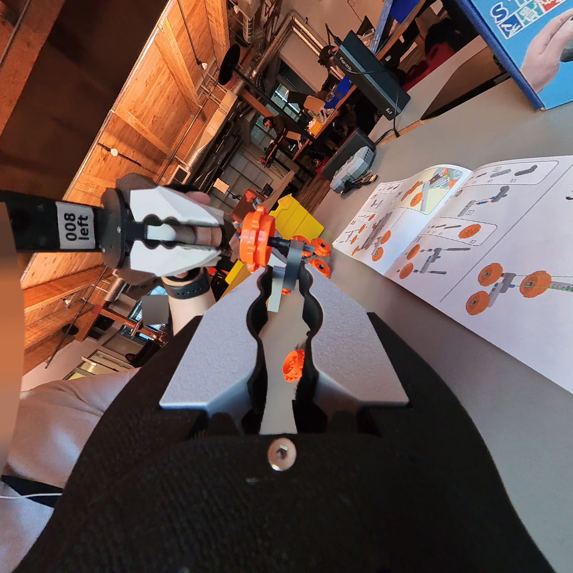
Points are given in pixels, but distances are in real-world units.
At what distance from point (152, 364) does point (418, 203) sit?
271 mm

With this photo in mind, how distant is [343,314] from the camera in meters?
0.094

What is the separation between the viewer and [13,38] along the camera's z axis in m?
1.956

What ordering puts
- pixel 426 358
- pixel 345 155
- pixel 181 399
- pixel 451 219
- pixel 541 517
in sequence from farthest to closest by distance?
pixel 345 155
pixel 451 219
pixel 426 358
pixel 541 517
pixel 181 399

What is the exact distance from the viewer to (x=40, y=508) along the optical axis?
0.251m

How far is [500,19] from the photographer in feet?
0.530

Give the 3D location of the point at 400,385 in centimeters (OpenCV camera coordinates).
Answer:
(3.2, 2.8, 6.8)

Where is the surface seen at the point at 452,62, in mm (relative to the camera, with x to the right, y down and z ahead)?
(299, -404, 433)

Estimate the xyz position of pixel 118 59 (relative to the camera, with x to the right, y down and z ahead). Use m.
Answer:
(-1.523, -2.051, 2.173)

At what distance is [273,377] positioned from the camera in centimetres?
33.5

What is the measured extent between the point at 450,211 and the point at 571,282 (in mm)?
114

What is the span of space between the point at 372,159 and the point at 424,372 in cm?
53.8

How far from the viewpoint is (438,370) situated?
0.151 metres

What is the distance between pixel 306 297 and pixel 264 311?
0.020 metres

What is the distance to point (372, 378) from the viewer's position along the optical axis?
70 millimetres

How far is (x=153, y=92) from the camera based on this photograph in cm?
439.5

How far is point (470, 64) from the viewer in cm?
36.2

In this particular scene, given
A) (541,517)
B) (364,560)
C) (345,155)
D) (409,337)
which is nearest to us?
(364,560)

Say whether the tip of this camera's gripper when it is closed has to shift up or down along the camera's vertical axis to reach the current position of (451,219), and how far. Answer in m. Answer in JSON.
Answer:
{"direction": "up", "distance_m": 0.044}

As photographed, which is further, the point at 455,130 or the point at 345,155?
the point at 345,155

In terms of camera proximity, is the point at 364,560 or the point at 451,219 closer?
the point at 364,560

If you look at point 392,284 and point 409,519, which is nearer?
point 409,519

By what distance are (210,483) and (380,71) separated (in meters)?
0.689

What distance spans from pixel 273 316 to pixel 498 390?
38.5 centimetres

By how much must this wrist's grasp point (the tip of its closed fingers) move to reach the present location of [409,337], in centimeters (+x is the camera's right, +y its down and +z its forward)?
(9.5, 5.2, 3.0)

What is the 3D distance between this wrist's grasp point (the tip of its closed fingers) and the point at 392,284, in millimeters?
132

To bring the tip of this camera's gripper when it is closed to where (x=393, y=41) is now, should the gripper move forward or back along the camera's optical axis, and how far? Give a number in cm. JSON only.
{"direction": "forward", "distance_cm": 143.4}
